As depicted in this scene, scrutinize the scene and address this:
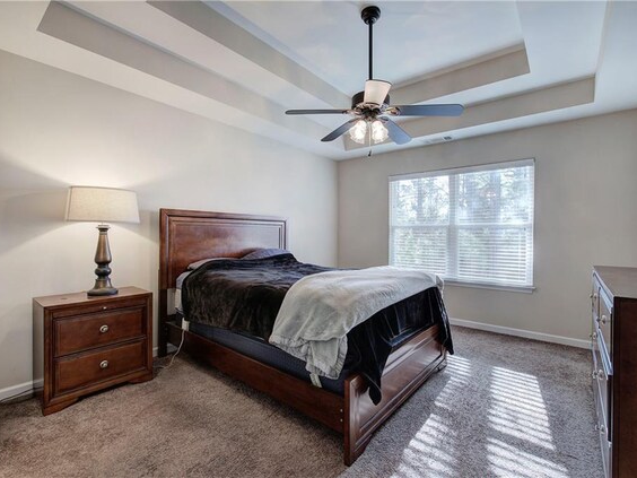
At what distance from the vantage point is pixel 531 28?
7.43 feet

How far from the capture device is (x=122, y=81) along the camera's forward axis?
8.97ft

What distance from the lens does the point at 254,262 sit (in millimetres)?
3389

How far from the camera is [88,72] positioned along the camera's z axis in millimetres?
2575

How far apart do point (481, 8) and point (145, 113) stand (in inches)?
118

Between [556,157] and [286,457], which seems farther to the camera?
[556,157]

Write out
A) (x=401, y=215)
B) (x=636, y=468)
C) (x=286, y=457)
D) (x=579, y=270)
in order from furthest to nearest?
1. (x=401, y=215)
2. (x=579, y=270)
3. (x=286, y=457)
4. (x=636, y=468)

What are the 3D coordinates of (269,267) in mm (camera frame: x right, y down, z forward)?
(-525, 301, 3354)

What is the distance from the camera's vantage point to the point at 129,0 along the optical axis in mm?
1959

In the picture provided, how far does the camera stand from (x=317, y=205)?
16.7 ft

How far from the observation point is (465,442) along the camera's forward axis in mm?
1877

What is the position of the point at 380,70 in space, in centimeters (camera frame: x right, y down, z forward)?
(63, -172, 322)

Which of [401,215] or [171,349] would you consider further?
[401,215]

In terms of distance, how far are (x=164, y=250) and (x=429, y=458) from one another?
109 inches

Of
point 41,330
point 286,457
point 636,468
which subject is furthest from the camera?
point 41,330

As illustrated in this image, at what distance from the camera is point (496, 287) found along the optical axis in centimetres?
391

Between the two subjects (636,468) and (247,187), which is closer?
(636,468)

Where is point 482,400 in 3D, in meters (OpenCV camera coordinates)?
(1.21, 1.19, 2.34)

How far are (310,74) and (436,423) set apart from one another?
3242 mm

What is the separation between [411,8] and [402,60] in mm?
719

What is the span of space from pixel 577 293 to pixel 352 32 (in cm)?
351

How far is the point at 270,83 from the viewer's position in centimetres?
311

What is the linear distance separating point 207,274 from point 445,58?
2999 millimetres
